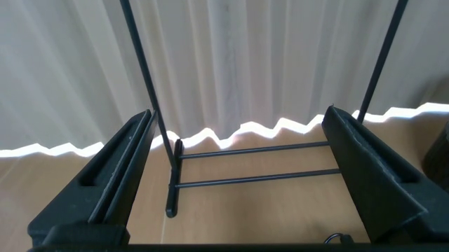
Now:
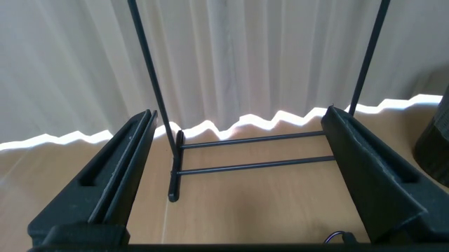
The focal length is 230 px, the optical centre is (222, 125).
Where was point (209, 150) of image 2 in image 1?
[209, 160]
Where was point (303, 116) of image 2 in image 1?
[306, 124]
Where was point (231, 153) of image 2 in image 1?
[231, 164]
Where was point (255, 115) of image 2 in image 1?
[256, 123]
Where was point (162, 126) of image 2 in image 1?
[159, 136]
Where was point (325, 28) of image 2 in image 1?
[332, 34]
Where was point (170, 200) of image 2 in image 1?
[168, 216]
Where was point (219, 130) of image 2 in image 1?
[220, 139]
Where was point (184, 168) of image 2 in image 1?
[182, 180]
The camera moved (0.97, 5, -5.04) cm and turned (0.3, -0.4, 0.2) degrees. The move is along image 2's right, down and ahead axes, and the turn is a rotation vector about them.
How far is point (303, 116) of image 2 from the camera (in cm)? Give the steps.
Same point in image 1: (306, 124)
Lens distortion: small
With the camera's turn undone = (306, 124) rotated by (-0.3, 0.4, -0.2) degrees = (308, 125)
Parallax in y = 125 - 116 = 9 px, too small to triangulate
Depth by eye ≈ 120.5 cm
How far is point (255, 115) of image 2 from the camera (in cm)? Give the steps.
Same point in image 1: (256, 123)
Lens distortion: small
With the camera's turn undone = (256, 123) rotated by (-0.3, 0.4, -0.2) degrees = (258, 124)
Parallax in y = 124 - 115 = 9 px, too small to triangulate
Depth by eye ≈ 121.9 cm
